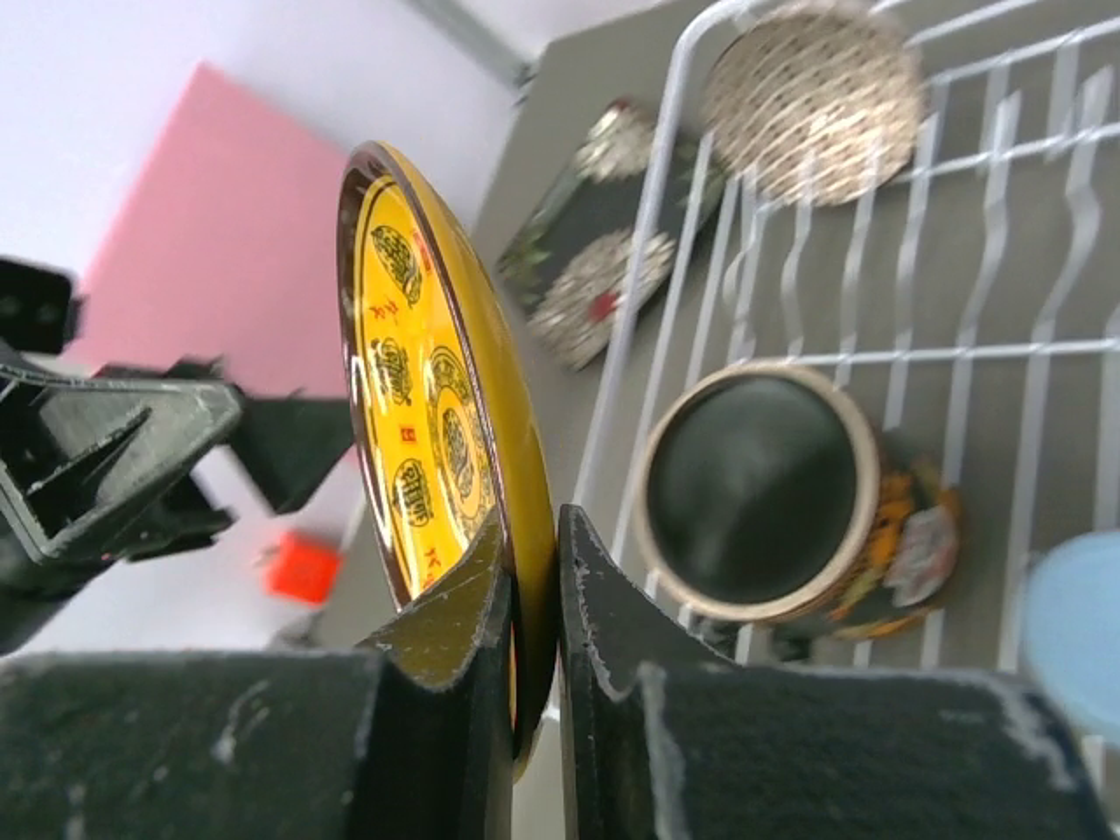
Estimate the offset from the camera to the cup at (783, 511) in cm, expressed along x right, y down, z forward.
[8.3, 3.2, 25.4]
